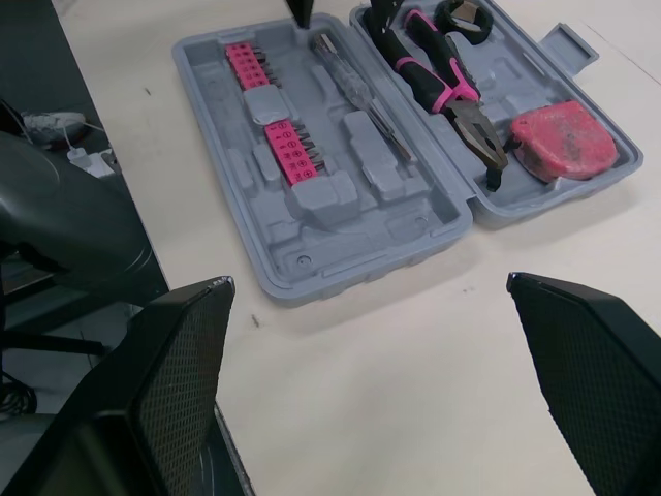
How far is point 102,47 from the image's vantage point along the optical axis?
11.47 inches

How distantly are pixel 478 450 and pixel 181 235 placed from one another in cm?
18.2

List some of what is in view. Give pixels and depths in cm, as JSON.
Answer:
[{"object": "reddish-pink tape measure", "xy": [563, 141], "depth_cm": 25.2}, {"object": "pliers", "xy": [445, 89], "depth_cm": 26.5}, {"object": "grey tool case", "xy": [320, 233], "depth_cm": 22.2}]

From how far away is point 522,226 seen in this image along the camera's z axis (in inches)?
9.48

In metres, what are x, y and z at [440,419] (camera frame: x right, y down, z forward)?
(0.050, 0.077, 0.186)

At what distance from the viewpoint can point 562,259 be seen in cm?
23.3

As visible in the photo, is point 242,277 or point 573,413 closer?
point 573,413

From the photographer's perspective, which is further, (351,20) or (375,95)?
(351,20)

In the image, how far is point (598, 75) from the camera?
0.32 m

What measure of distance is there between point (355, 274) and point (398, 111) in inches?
4.68

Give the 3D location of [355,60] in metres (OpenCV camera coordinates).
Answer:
(0.017, -0.133, 0.282)

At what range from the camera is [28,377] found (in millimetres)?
855

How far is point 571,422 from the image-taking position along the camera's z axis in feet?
0.25

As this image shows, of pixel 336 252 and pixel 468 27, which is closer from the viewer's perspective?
pixel 336 252

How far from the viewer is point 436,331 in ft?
0.68

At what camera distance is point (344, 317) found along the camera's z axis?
0.21 meters

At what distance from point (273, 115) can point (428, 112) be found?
102mm

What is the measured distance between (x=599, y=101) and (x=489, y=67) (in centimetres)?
9.2
